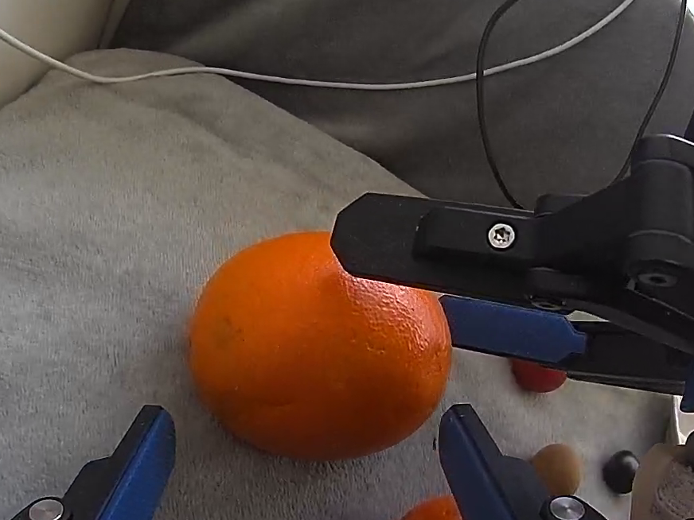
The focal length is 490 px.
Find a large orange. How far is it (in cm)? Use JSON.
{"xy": [312, 361], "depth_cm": 10.6}
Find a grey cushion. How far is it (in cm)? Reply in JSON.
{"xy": [2, 332], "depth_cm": 11.6}
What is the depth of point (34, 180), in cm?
14.9
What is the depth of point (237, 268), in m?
0.118
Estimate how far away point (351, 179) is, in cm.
23.7
